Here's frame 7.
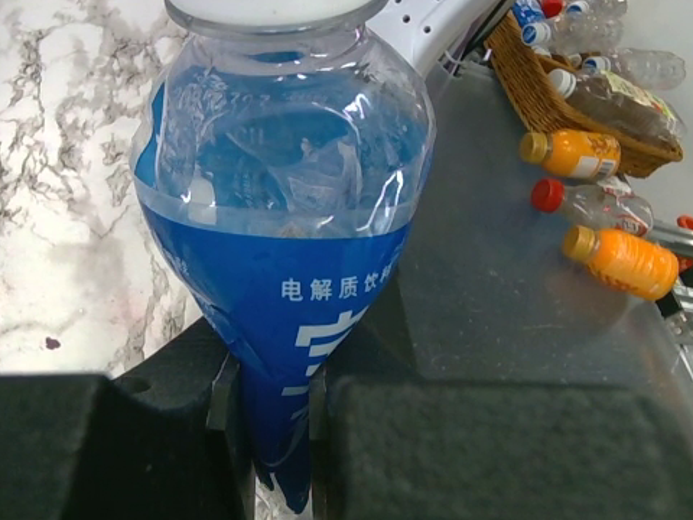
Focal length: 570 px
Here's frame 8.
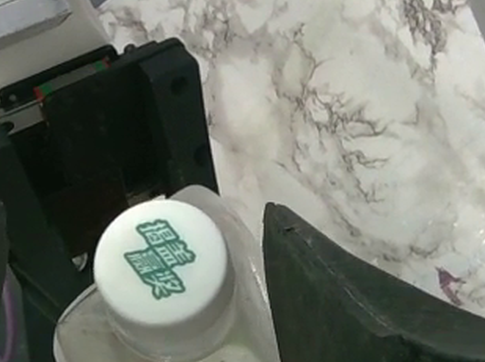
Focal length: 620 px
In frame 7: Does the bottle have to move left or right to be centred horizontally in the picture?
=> Left.
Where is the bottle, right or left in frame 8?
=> Left.
